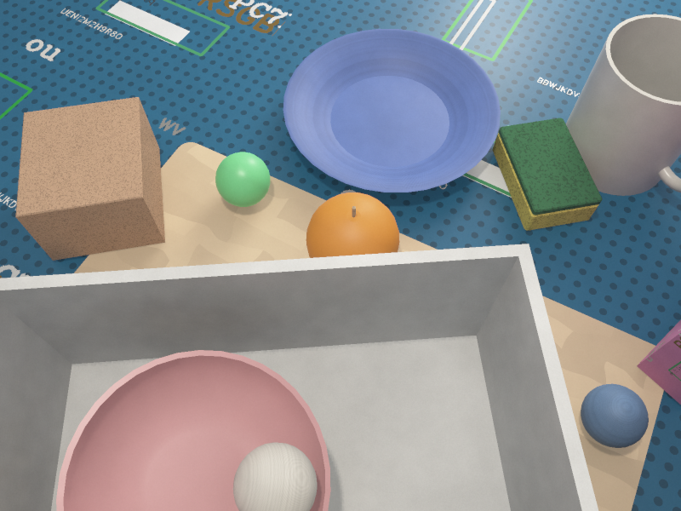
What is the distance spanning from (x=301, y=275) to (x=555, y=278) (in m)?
0.227

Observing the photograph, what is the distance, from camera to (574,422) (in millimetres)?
289

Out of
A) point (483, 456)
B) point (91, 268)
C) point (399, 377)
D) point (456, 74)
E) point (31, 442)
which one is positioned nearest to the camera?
point (31, 442)

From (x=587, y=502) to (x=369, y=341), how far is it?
0.620 ft

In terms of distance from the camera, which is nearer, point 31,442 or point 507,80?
point 31,442

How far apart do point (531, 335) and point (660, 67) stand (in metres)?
0.297

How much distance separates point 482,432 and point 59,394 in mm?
280

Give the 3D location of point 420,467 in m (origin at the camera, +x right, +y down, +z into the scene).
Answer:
(0.052, 0.137, 0.391)

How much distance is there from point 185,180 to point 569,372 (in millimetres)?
331

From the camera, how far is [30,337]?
1.199 feet

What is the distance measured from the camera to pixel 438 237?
48.1cm

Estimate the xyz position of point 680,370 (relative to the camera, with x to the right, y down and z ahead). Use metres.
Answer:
(0.220, 0.075, 0.393)

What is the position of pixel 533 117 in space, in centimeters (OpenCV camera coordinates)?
(17.2, -12.3, 54.1)

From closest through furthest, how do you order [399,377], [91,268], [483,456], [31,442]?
[31,442] → [483,456] → [399,377] → [91,268]

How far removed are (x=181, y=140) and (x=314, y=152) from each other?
0.121 metres

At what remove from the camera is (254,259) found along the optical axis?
0.468 meters

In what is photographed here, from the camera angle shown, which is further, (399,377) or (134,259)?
(134,259)

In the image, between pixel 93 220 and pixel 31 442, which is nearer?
pixel 31 442

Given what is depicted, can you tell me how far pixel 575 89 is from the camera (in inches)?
21.97

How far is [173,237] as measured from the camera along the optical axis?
477mm

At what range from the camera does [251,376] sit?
340 mm

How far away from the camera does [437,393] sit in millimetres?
414

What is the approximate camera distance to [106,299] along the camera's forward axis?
340 millimetres
